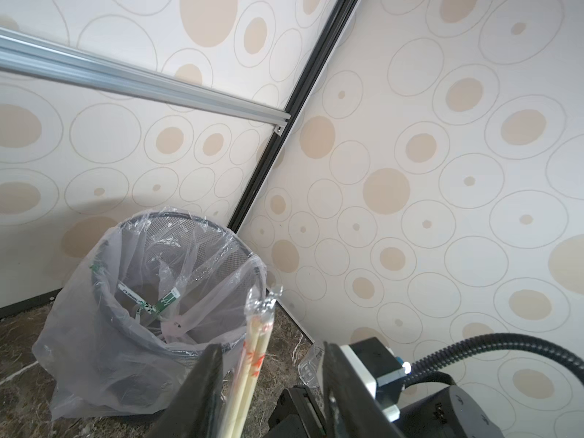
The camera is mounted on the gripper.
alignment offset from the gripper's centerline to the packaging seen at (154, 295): 21 centimetres left, 23 centimetres down
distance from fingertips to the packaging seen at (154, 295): 41 centimetres
